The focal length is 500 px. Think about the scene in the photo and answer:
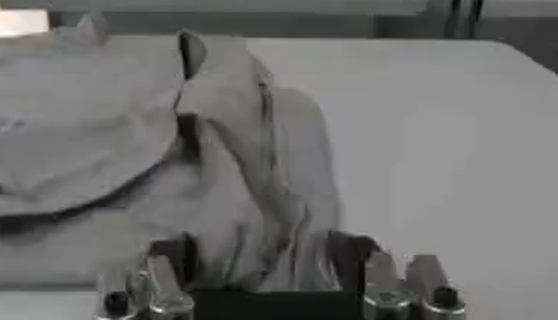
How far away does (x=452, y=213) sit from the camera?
0.271 meters

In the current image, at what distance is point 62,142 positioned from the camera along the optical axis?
1.014 ft

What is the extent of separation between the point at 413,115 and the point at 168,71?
0.684 feet

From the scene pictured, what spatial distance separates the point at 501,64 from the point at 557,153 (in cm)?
18.7

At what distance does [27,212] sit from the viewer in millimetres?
241

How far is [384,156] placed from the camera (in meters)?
0.321

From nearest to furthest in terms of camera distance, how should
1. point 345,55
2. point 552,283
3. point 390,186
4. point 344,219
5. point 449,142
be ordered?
point 552,283 → point 344,219 → point 390,186 → point 449,142 → point 345,55

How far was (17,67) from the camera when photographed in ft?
1.435

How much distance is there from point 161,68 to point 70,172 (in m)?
0.184

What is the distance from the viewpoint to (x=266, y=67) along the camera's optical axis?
17.90 inches

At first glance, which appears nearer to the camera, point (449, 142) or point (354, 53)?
point (449, 142)

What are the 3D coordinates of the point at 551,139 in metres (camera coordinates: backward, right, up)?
(-0.353, 0.187, 0.014)

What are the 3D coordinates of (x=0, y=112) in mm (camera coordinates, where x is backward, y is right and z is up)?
(-350, -202, 34)

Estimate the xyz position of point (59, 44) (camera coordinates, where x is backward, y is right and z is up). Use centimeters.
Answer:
(-48.8, -22.1, 11.6)

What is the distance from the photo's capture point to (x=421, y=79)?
1.473 ft

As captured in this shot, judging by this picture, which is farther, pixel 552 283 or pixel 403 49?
pixel 403 49

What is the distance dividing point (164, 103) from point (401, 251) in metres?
0.200

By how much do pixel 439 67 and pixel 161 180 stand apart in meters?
0.314

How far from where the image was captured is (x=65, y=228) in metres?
0.239

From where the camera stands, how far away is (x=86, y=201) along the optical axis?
0.252m

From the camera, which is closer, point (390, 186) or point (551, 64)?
point (390, 186)

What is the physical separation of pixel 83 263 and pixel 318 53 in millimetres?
350

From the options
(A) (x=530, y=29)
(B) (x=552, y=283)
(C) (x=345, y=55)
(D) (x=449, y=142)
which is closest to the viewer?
(B) (x=552, y=283)
